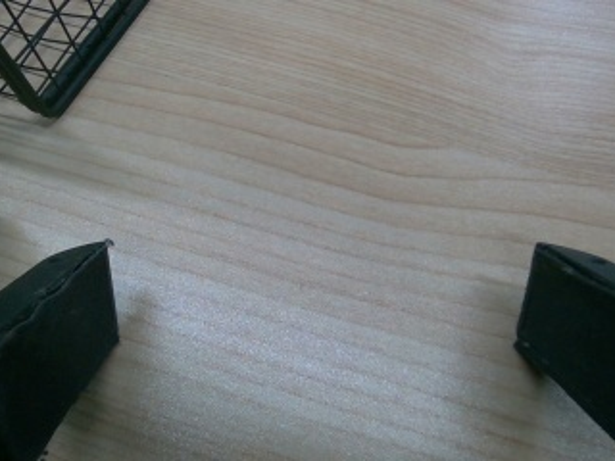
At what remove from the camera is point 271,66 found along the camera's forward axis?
5.28 inches

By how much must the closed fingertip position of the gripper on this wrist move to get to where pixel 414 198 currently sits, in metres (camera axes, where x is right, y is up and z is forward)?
(0.027, 0.015, 0.001)

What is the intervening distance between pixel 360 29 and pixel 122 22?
0.267 ft

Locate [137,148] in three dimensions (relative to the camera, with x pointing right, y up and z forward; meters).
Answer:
(-0.049, 0.023, 0.117)

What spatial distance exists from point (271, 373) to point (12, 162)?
9.4 cm

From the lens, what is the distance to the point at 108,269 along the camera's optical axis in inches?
3.05

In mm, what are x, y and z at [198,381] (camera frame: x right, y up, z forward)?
(-24, -33, 90)

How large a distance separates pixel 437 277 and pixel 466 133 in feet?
0.156

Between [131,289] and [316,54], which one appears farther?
[316,54]

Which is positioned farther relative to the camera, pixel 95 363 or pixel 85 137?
pixel 85 137

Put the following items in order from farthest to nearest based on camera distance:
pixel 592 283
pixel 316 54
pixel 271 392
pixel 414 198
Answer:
pixel 316 54, pixel 414 198, pixel 271 392, pixel 592 283

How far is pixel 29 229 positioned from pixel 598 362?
126 millimetres

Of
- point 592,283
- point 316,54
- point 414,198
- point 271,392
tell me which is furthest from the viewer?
point 316,54

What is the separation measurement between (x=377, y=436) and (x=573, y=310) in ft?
0.146

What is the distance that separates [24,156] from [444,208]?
118mm

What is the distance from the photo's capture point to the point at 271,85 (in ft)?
0.428

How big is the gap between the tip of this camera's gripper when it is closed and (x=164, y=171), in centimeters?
4.7

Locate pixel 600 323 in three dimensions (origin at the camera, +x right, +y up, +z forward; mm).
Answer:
(46, -15, 68)

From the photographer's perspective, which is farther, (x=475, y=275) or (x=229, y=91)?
(x=229, y=91)

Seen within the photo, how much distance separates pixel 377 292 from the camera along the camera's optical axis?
101 mm

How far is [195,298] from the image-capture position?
0.098 m

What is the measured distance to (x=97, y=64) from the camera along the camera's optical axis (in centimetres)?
13.0

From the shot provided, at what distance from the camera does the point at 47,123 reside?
0.392 ft

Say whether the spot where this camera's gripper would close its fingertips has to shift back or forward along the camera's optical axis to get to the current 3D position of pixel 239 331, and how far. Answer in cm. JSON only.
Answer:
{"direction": "back", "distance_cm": 1.7}

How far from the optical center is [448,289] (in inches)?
4.05

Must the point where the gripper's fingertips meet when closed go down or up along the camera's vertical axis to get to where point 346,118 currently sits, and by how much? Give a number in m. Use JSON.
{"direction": "up", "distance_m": 0.040}

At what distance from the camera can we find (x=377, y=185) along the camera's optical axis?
0.378 feet
